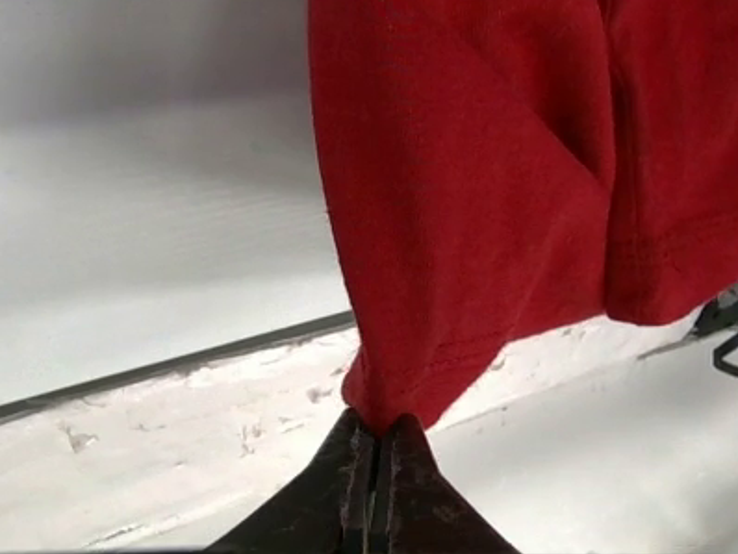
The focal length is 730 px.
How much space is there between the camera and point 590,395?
44.8 cm

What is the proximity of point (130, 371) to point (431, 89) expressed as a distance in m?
0.150

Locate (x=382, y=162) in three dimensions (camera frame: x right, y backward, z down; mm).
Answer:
(3, -150, -23)

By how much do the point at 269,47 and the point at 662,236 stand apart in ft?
0.396

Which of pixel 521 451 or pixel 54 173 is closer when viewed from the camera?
pixel 54 173

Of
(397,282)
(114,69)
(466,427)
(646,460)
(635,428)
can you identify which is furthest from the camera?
(646,460)

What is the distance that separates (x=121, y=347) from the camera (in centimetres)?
23.9

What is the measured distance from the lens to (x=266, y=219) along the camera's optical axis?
239mm

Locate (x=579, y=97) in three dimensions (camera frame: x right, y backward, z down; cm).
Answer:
(5.1, -17.7, -4.3)

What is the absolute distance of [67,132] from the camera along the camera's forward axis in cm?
19.1

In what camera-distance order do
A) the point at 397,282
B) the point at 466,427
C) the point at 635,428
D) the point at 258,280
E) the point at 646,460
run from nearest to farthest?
the point at 397,282
the point at 258,280
the point at 466,427
the point at 635,428
the point at 646,460

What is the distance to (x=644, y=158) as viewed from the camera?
196mm

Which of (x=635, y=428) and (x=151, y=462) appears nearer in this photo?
(x=151, y=462)

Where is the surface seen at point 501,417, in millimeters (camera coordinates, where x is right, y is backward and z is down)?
(75, -402, 80)

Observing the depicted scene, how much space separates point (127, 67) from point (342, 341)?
0.136 metres

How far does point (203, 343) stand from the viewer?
0.838ft

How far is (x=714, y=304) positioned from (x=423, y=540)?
0.422 metres

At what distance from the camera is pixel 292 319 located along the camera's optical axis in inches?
10.67

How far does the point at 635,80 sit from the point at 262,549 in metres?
0.167

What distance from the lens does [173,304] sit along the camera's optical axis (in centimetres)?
23.9

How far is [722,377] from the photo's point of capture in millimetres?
544

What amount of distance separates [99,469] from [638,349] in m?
0.315

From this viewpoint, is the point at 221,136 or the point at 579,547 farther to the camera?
the point at 579,547
